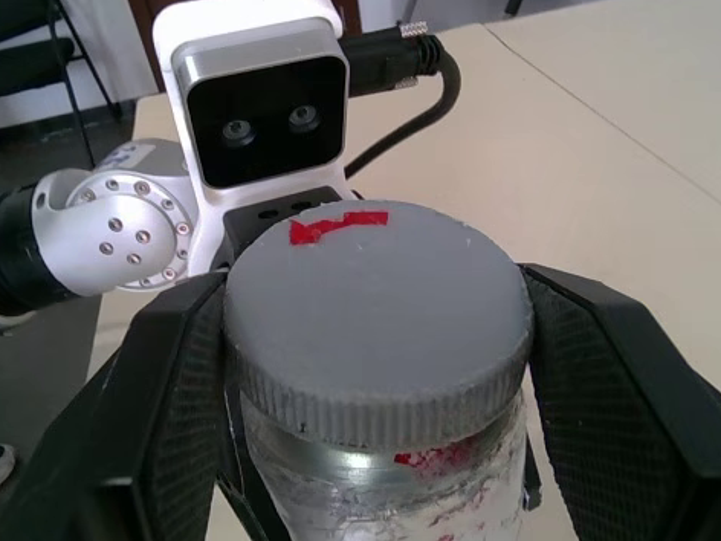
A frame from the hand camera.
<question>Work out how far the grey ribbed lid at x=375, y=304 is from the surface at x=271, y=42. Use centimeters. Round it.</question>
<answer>In the real scene, the grey ribbed lid at x=375, y=304 and the surface at x=271, y=42 are separated by 8 cm, point to point.</answer>
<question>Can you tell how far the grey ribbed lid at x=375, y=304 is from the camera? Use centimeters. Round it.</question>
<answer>The distance from the camera to the grey ribbed lid at x=375, y=304 comes out to 9 cm.</answer>
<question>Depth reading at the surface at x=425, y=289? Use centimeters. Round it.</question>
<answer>The camera depth at the surface at x=425, y=289 is 9 cm.</answer>
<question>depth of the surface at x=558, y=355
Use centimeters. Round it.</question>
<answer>The range from the camera to the surface at x=558, y=355 is 9 cm.</answer>
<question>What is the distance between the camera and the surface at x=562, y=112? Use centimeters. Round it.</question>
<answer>The distance between the lens and the surface at x=562, y=112 is 53 cm.</answer>
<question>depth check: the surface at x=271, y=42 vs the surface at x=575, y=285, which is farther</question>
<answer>Out of the surface at x=271, y=42 and the surface at x=575, y=285, the one further from the camera is the surface at x=271, y=42.</answer>
